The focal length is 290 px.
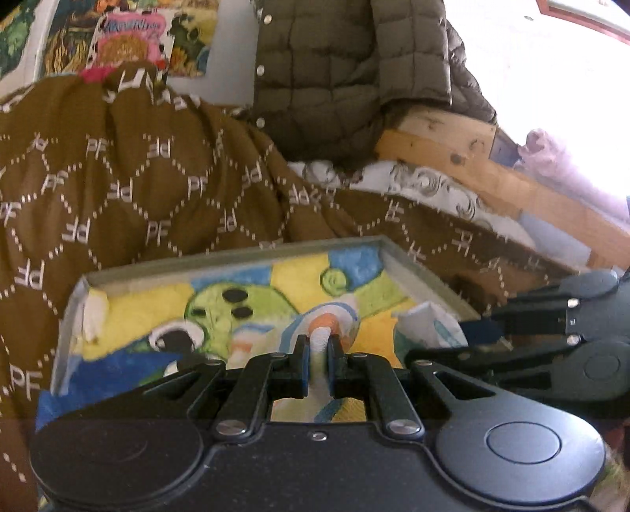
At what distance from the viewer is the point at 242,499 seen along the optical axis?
3.8 centimetres

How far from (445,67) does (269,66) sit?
1.253 feet

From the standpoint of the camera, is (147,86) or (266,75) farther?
(266,75)

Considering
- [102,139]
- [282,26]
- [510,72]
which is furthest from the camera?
[510,72]

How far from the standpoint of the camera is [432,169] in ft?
1.50

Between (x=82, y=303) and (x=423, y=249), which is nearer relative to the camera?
(x=82, y=303)

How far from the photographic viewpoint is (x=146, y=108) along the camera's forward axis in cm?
31.8

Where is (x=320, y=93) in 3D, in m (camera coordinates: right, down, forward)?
(0.003, -0.375, 0.538)

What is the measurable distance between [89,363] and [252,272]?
0.19 meters

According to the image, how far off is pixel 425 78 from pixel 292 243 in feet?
1.27

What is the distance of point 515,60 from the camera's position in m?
1.52

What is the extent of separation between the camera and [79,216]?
23.0 centimetres

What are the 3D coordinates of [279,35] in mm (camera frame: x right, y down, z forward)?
(-91, -534, 503)

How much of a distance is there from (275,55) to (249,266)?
0.53 metres

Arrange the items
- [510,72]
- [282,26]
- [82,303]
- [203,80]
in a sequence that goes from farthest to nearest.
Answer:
[510,72], [203,80], [282,26], [82,303]

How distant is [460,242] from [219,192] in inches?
12.69

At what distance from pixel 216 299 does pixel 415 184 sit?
1.136 ft

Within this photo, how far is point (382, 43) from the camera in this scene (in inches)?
17.44

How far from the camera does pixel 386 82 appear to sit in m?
0.46

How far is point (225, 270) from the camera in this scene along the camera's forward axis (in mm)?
296

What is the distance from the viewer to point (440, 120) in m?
0.49

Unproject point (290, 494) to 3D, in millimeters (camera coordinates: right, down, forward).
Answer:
(-5, 39, 41)

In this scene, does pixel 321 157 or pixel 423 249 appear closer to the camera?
pixel 423 249
